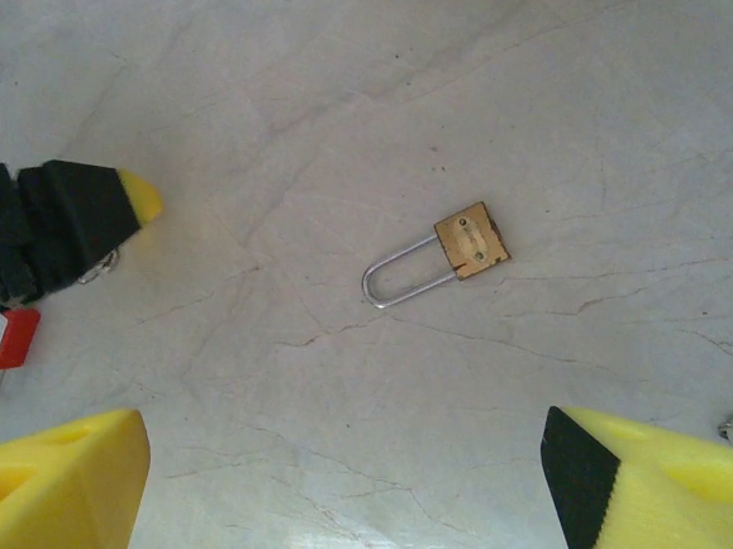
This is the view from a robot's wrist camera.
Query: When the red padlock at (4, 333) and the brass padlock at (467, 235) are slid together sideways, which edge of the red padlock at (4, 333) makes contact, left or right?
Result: Right.
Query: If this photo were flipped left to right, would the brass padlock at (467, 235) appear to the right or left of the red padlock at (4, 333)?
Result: Left.
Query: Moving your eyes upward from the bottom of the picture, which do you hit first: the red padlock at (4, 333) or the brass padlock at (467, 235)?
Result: The red padlock.
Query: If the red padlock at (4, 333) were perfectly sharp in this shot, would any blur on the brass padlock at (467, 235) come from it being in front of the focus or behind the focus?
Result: In front of the focus.
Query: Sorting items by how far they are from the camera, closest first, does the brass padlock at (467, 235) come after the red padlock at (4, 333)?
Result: No.
